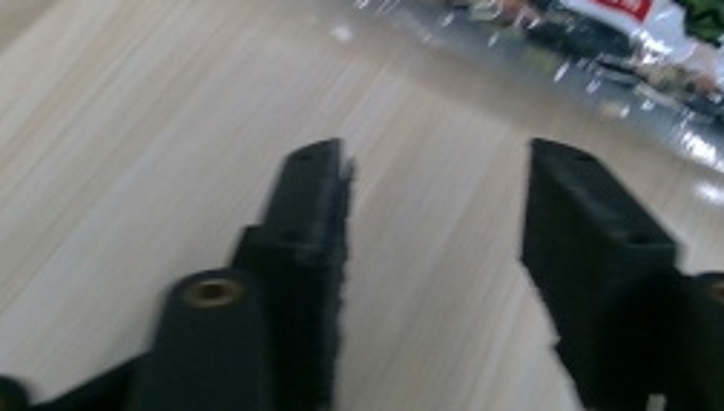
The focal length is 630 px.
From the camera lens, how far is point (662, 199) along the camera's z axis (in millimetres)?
175

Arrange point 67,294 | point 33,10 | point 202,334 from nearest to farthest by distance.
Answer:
point 202,334
point 67,294
point 33,10

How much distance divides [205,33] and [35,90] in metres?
0.048

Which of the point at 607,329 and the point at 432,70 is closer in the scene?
the point at 607,329

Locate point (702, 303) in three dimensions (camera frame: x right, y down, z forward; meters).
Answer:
(0.037, 0.011, 0.068)

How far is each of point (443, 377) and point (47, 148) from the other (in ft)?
0.386

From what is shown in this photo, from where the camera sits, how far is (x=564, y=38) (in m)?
0.173

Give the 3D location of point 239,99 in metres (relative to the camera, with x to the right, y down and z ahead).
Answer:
(-0.034, -0.030, 0.175)

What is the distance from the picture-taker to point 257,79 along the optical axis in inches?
6.99

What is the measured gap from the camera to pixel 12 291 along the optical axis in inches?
6.00

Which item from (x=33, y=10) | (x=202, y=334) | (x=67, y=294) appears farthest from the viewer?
(x=33, y=10)

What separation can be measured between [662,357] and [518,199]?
0.319ft

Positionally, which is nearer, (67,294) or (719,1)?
(67,294)

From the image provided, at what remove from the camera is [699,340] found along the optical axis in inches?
2.59

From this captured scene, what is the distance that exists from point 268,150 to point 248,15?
46mm

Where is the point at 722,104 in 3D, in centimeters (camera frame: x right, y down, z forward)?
(10.2, -2.8, 17.0)

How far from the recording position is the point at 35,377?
146mm

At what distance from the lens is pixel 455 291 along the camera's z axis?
161 millimetres

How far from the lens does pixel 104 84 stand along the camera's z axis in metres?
0.173

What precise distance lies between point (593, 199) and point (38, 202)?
0.448ft

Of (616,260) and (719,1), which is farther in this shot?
(719,1)

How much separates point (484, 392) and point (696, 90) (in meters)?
0.102

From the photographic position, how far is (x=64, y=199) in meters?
0.161
